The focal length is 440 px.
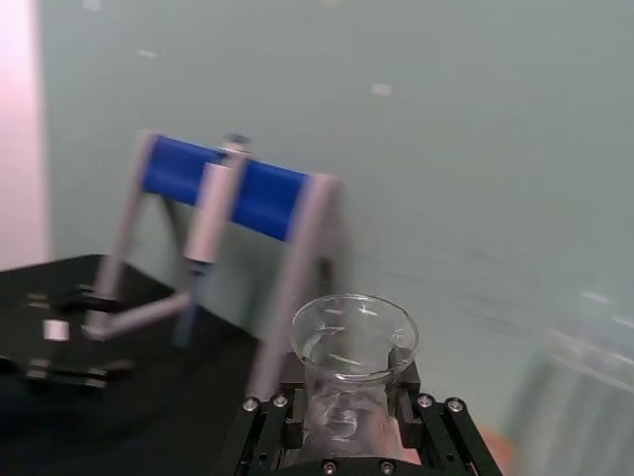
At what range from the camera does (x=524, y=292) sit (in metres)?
0.402

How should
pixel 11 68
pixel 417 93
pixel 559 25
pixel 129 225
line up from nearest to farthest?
pixel 559 25
pixel 417 93
pixel 129 225
pixel 11 68

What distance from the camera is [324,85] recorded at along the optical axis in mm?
498

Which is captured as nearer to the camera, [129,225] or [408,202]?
[408,202]

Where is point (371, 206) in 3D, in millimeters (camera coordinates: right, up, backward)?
(61, 35, -489)

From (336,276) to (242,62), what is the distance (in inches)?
12.21

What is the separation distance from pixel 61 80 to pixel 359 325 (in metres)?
0.953

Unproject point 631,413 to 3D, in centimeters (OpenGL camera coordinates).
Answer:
(26.5, -14.8, -36.4)

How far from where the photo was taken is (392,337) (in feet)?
0.523

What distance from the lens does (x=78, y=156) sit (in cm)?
88.6

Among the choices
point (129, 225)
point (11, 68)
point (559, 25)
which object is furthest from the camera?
point (11, 68)

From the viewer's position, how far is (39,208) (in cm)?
102.1

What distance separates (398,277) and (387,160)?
0.418 feet

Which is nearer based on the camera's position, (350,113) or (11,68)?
(350,113)

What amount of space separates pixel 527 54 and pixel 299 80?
254 millimetres

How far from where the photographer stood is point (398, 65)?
43.8 cm

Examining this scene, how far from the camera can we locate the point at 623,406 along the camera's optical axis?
0.367m

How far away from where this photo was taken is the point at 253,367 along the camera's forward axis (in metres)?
0.573

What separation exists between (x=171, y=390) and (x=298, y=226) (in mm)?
256

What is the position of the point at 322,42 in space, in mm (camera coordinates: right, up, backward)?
(6, 221, -489)

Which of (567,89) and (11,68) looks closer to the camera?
(567,89)

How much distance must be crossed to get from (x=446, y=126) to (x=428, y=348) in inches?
9.26

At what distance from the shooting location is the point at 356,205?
50.1 cm
